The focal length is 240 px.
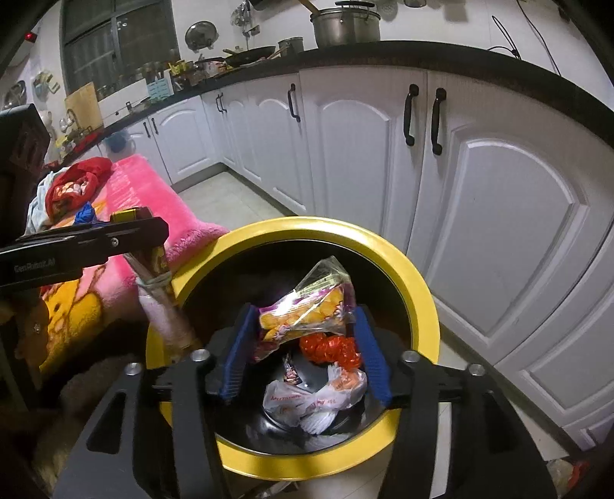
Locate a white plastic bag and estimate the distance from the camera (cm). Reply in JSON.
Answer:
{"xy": [307, 402], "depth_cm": 30.6}

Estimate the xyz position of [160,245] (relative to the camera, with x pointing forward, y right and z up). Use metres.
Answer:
(0.126, -0.090, 0.004)

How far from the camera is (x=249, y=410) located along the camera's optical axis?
30.1 centimetres

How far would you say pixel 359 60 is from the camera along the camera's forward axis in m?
0.356

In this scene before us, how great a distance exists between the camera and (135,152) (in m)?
1.227

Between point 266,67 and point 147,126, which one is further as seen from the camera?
point 147,126

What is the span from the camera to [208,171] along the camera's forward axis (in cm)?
168.7

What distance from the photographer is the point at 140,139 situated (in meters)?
1.206

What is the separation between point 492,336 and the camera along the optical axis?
0.410 metres

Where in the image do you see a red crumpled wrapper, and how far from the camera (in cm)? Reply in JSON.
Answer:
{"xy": [329, 351], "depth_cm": 36.5}

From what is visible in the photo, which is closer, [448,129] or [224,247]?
[224,247]

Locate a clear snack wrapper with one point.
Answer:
(307, 311)

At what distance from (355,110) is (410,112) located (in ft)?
0.529

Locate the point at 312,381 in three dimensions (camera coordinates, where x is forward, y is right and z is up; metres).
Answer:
(0.377, 0.013, -0.232)

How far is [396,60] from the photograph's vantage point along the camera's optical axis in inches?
11.68

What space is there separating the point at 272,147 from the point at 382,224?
57.6 centimetres

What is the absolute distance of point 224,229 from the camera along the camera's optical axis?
288 millimetres

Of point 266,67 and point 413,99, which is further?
point 266,67

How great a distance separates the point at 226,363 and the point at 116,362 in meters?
0.245

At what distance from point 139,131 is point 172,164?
38.9cm
